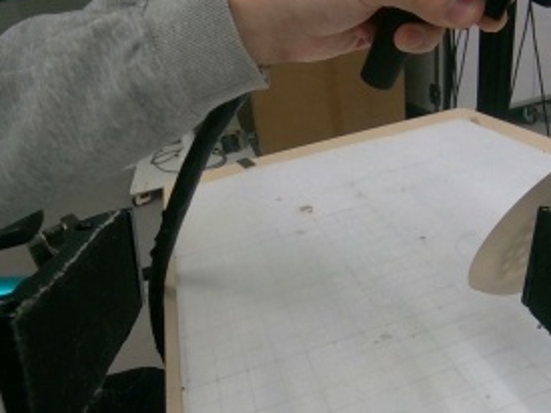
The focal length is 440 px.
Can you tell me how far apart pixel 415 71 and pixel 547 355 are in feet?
8.47

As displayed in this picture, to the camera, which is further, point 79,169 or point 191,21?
point 79,169

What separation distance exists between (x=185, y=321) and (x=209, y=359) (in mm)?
59

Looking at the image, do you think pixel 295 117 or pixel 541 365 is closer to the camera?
pixel 541 365

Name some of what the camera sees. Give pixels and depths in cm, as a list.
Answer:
- gridded mat (343,309): 37.5 cm

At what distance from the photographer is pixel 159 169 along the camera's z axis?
265.1cm

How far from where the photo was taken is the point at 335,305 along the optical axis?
38.2cm

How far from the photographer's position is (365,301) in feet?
1.24

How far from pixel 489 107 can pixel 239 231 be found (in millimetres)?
1364

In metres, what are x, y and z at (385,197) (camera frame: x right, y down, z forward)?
(0.138, -0.011, 0.542)

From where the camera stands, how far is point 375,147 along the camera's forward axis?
689 millimetres

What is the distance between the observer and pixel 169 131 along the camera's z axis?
0.27 metres

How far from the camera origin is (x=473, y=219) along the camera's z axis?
18.19 inches

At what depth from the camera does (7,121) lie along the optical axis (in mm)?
253

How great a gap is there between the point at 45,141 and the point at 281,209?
0.34m

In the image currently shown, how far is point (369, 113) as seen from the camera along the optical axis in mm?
2230

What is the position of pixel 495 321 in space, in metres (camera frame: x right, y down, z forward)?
(0.171, 0.089, 0.332)

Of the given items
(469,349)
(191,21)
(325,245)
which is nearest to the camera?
(191,21)
